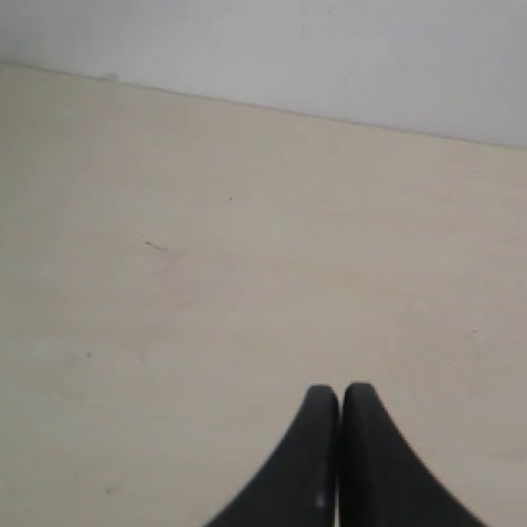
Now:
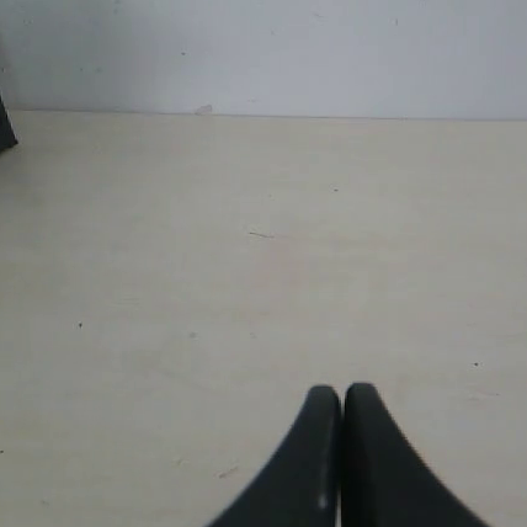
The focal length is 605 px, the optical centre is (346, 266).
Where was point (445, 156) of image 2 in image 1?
[334, 167]
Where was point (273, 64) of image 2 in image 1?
[181, 48]
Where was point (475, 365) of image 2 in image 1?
hidden
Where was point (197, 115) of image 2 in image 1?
[101, 81]
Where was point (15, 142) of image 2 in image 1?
out of view
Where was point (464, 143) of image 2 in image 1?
[354, 153]
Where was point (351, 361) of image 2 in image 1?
[223, 388]
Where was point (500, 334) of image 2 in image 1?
[345, 368]
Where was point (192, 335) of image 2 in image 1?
[88, 354]
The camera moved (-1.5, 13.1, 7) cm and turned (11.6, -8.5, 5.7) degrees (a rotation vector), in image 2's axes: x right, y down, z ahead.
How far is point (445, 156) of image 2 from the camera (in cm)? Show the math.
In image 1: (334, 167)
Lens distortion: small
Corrected for the turn = (334, 167) rotated by (-11.6, 8.5, -5.7) degrees = (420, 287)
Parallax in y = 287 - 156 = 131 px
Pixels from centre = 287 - 266 = 21 px
Depth = (focal length * move down - pixels from centre * move ahead) / parallax = (605 * 13.1 - 21 * 7) / 131 = (7925.5 - 147) / 131 = 7778.5 / 131 = 59.4 cm
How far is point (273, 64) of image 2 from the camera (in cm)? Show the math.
In image 1: (181, 48)
Lens distortion: small
Corrected for the turn = (181, 48) rotated by (-11.6, 8.5, -5.7) degrees = (267, 195)
Parallax in y = 195 - 64 = 131 px
Pixels from centre = 195 - 266 = -71 px
Depth = (focal length * move down - pixels from centre * move ahead) / parallax = (605 * 13.1 - (-71) * 7) / 131 = (7925.5 - (-497)) / 131 = 8422.5 / 131 = 64.3 cm
